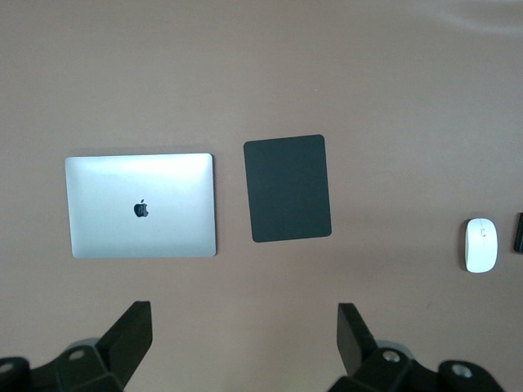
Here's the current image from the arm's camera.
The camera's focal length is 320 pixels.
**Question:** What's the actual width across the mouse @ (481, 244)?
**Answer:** Width-wise, the mouse @ (481, 244) comes in at 6.2 cm.

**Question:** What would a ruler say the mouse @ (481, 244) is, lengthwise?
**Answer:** End to end, the mouse @ (481, 244) spans about 11.4 cm.

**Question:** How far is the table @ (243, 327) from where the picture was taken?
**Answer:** In camera coordinates, the table @ (243, 327) has a depth of 67.6 cm.

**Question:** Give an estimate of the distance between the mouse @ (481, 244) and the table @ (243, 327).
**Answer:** The distance of the mouse @ (481, 244) from the table @ (243, 327) is about 51.5 cm.

